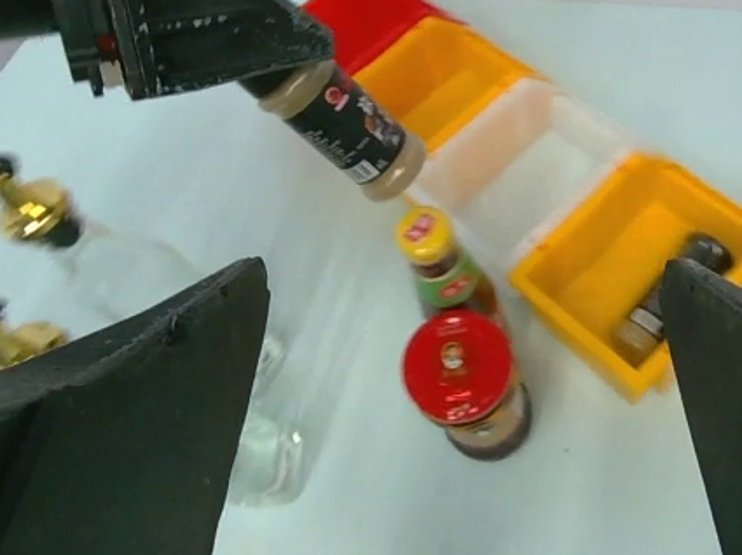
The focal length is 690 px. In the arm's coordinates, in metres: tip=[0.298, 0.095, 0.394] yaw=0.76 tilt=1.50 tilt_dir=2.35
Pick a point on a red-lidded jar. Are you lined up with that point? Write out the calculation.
Red-lidded jar: at (463, 381)
Where the gripper would land if lowered straight down: (580, 536)
Offset right in the image ≈ -0.050 m
Offset up in the image ≈ 0.062 m
Image right, in the arm's axes = (cos(yaw), sin(yaw)) = (cos(0.76), sin(0.76)) = (0.725, 0.689)
Image up, in the arm's axes = (-sin(yaw), cos(yaw)) = (-0.689, 0.725)
Move = offset right * image right + offset up * image up = -0.050 * (0.725, 0.689) + 0.062 * (-0.689, 0.725) = (-0.079, 0.010) m
Goal = tip + move = (0.298, 0.095) + (-0.079, 0.010) = (0.219, 0.105) m
Length of the move = sqrt((-0.079)^2 + 0.010^2) = 0.080 m
Lined up (within 0.02 m)? 0.080 >= 0.02, so no
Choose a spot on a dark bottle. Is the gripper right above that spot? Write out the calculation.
Dark bottle: at (638, 337)
Where the gripper would land if lowered straight down: (580, 536)
Offset right in the image ≈ 0.054 m
Offset up in the image ≈ 0.119 m
Image right, in the arm's axes = (cos(yaw), sin(yaw)) = (cos(0.76), sin(0.76)) = (0.725, 0.689)
Image up, in the arm's axes = (-sin(yaw), cos(yaw)) = (-0.689, 0.725)
Move = offset right * image right + offset up * image up = 0.054 * (0.725, 0.689) + 0.119 * (-0.689, 0.725) = (-0.043, 0.123) m
Goal = tip + move = (0.298, 0.095) + (-0.043, 0.123) = (0.255, 0.218) m
Length of the move = sqrt((-0.043)^2 + 0.123^2) = 0.130 m
Lined up (within 0.02 m)? 0.130 >= 0.02, so no
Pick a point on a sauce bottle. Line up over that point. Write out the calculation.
Sauce bottle: at (451, 281)
Where the gripper would land if lowered straight down: (580, 536)
Offset right in the image ≈ -0.055 m
Offset up in the image ≈ 0.118 m
Image right, in the arm's axes = (cos(yaw), sin(yaw)) = (cos(0.76), sin(0.76)) = (0.725, 0.689)
Image up, in the arm's axes = (-sin(yaw), cos(yaw)) = (-0.689, 0.725)
Move = offset right * image right + offset up * image up = -0.055 * (0.725, 0.689) + 0.118 * (-0.689, 0.725) = (-0.121, 0.048) m
Goal = tip + move = (0.298, 0.095) + (-0.121, 0.048) = (0.177, 0.143) m
Length of the move = sqrt((-0.121)^2 + 0.048^2) = 0.130 m
Lined up already (within 0.02 m)? 0.130 >= 0.02, so no
